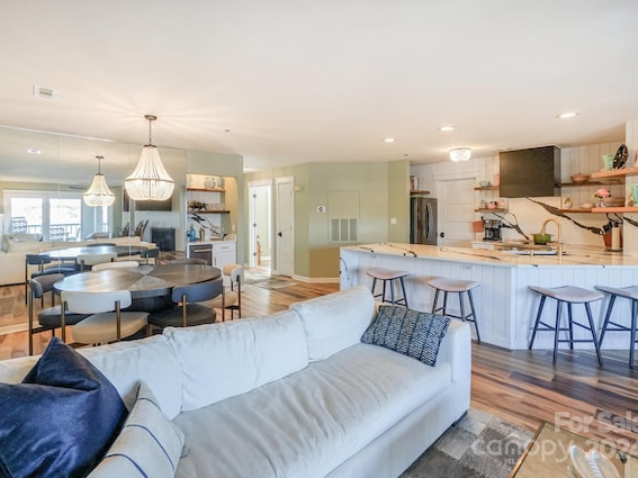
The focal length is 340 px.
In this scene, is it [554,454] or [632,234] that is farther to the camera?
[632,234]

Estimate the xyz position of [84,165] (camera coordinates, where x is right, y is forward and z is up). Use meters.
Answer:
(-3.17, 4.57, 0.99)

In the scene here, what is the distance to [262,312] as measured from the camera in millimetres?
4895

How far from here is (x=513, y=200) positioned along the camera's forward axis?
6112 mm

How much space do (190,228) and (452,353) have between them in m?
5.03

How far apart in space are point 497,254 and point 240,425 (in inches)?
144

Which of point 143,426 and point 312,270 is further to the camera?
point 312,270

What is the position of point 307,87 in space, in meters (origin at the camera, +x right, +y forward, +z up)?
(-0.10, 2.94, 1.30)

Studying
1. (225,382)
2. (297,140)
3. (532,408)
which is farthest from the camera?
(297,140)

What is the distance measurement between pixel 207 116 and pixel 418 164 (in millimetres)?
4839

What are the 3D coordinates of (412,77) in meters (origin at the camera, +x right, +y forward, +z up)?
(0.75, 2.77, 1.30)

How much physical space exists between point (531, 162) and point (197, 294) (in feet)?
17.8

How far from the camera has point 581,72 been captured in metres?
2.73

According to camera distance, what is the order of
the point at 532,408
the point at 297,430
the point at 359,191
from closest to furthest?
the point at 297,430 → the point at 532,408 → the point at 359,191

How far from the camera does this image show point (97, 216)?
15.3 ft

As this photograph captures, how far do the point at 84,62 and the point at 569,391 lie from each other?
435 cm

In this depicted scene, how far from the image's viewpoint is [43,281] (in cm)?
283

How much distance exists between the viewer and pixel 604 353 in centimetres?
341

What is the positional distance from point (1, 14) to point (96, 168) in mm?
3109

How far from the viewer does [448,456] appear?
6.37 ft

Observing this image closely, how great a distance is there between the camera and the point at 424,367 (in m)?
2.06

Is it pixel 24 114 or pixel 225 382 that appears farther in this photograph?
pixel 24 114

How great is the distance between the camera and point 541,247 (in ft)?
15.5
